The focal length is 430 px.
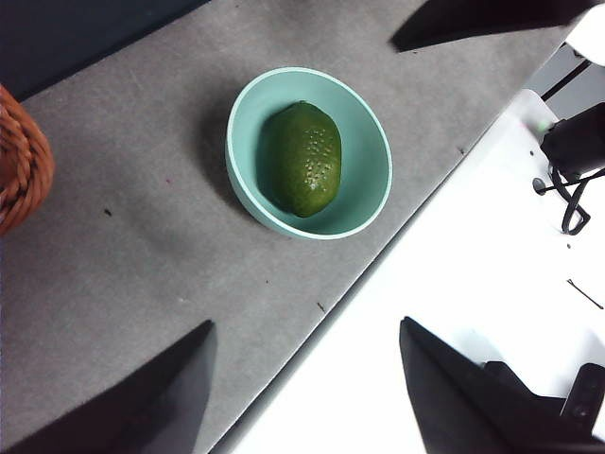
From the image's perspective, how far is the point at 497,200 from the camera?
0.427 m

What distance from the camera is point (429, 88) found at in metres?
0.424

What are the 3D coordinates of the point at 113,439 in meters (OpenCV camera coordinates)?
(-0.032, 0.034, 0.070)

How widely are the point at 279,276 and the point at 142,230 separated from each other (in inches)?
3.87

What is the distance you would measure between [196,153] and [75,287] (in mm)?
117

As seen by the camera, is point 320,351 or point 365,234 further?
point 365,234

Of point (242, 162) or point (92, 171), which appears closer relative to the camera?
point (92, 171)

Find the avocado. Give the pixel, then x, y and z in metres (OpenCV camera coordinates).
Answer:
(301, 157), at (-0.006, -0.046, 0.284)

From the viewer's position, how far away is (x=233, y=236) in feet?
0.996

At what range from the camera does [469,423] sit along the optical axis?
7.9 cm

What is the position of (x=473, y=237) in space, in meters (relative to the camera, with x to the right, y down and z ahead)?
(0.152, 0.010, 0.400)

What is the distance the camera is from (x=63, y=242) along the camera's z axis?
0.256 meters

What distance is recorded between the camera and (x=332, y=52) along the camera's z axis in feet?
1.252

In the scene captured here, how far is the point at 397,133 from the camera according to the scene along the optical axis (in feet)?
1.286

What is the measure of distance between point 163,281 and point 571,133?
16.71 inches

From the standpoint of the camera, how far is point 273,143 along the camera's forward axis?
0.962 feet

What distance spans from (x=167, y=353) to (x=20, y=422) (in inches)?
7.50

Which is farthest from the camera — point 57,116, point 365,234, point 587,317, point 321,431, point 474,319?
point 587,317
